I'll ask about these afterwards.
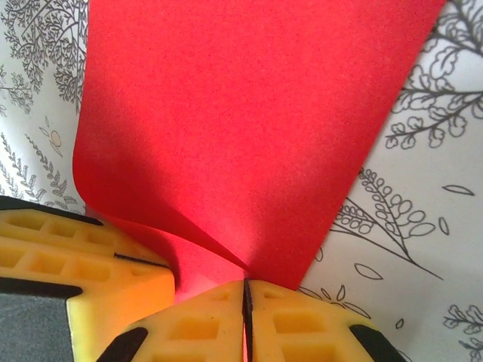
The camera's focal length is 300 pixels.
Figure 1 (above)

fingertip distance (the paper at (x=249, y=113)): 0.056 metres
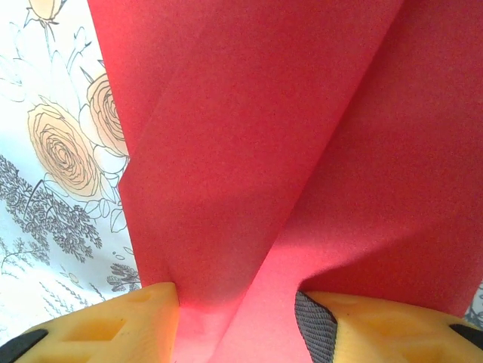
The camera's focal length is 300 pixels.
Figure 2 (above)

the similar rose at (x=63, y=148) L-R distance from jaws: left 0.069 metres
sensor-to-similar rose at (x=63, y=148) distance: 0.111 metres
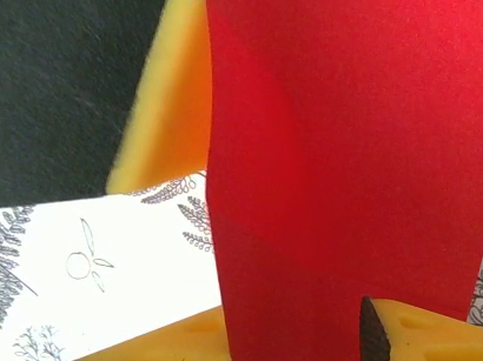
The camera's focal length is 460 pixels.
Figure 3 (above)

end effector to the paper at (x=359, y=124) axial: 0.039 metres
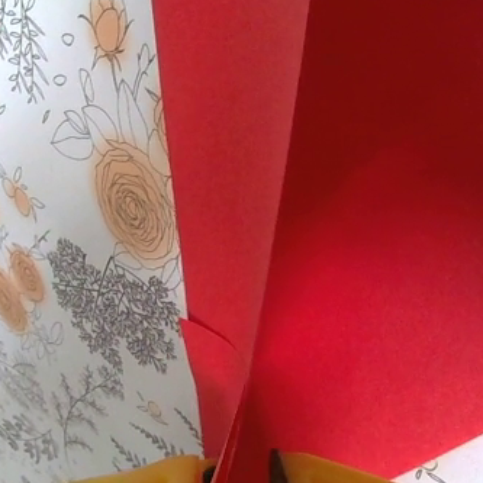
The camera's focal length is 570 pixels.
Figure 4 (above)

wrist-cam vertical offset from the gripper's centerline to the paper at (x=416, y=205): up 0.037 metres
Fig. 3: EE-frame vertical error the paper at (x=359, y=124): up 0.027 metres
